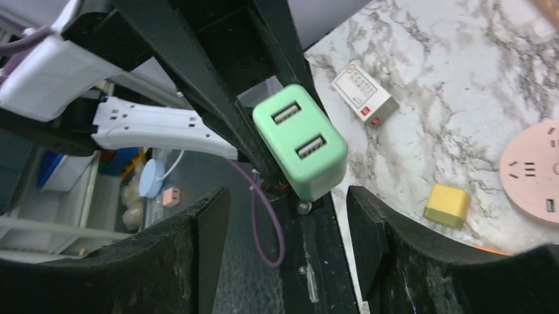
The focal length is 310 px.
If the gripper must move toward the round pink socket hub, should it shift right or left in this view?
Right.
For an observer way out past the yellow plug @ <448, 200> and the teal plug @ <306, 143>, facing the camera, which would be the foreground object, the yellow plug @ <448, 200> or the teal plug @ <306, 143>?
The yellow plug.
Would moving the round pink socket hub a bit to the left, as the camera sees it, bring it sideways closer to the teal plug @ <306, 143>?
Yes.
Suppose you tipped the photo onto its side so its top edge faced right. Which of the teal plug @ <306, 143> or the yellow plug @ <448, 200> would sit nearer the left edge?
The yellow plug.
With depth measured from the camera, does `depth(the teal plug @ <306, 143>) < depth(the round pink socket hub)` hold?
Yes.
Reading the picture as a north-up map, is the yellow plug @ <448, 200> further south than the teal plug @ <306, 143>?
Yes.
